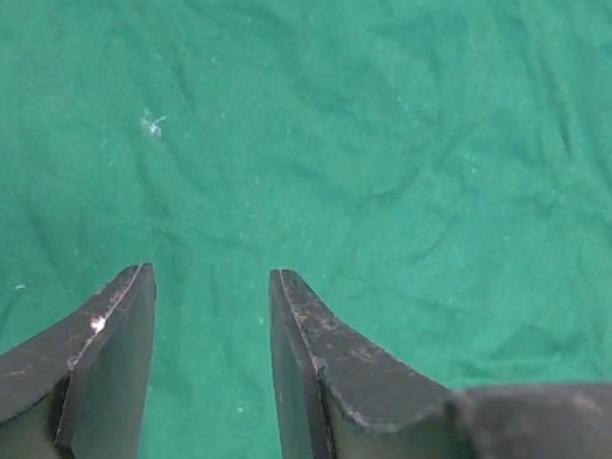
Operator: The cloth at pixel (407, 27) is on the left or the right of the end effector?
Robot: right
Operator: What's the forward offset of the cloth from the fingertips along the tool axis? Use centimeters. Just the number.
Robot: 23.5
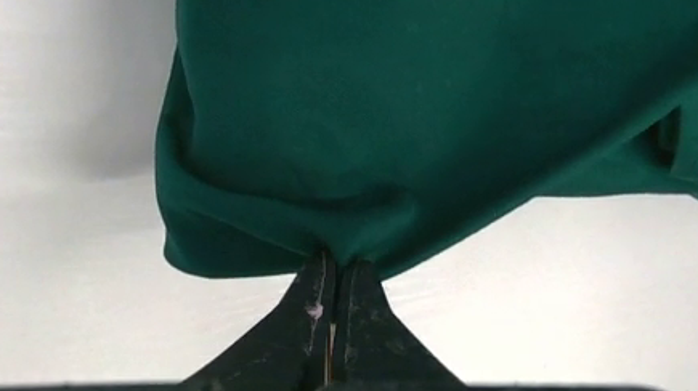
Operator: The cloth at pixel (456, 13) is on the left or the right of the end effector?
Robot: right
Operator: What's the forward offset of the cloth from the fingertips along the tool axis? Use centimeters. Just the number.
Robot: 7.6
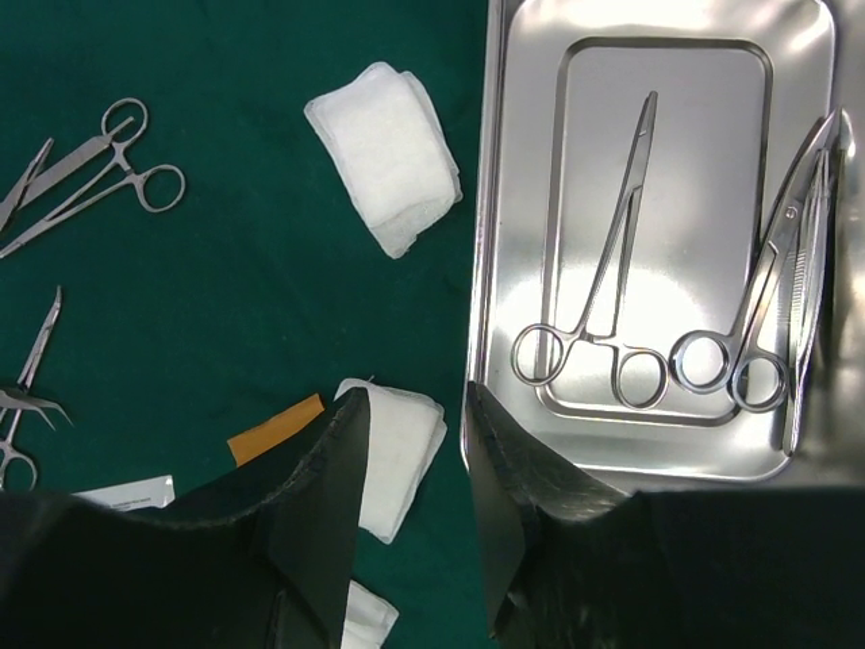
Operator: The dark green cloth drape is on the left or the right of the end effector?
Robot: left
Operator: What's the forward offset of the small rectangular steel tray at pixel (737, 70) from the fingertips along the tool axis? Use centimeters. Just the number.
Robot: 15.8
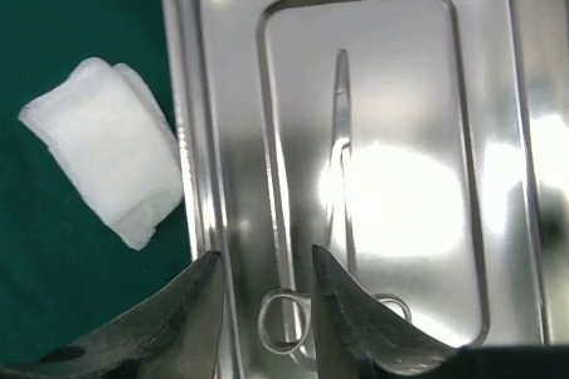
Operator: The small rectangular steel tray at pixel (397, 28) is on the left or the right of the end effector?
Robot: right
Operator: What's the forward offset of the small rectangular steel tray from the fingertips along the tool axis? Use centimeters. Just the number.
Robot: 12.5
